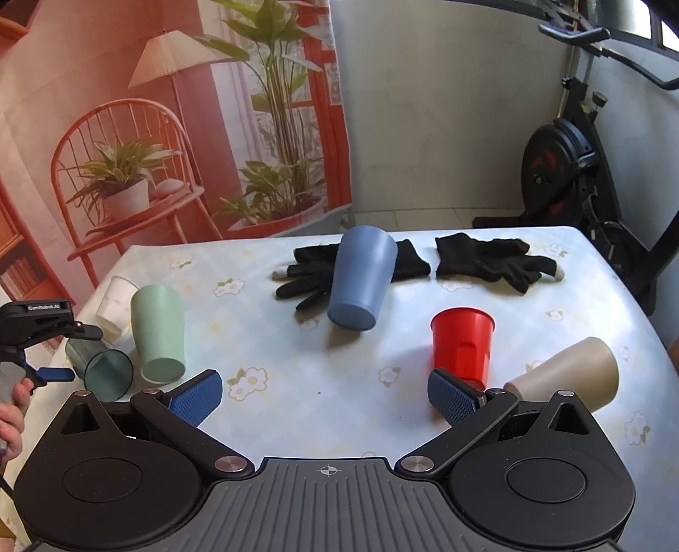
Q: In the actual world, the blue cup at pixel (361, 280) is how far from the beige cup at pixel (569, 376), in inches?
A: 8.5 inches
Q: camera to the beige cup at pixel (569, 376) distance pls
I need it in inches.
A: 7.5 inches
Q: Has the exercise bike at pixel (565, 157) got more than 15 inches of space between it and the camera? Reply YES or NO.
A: YES
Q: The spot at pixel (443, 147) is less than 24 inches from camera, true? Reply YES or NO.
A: NO
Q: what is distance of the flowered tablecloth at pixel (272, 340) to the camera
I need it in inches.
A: 13.4 inches
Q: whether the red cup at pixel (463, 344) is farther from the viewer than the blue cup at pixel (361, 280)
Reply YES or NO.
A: NO
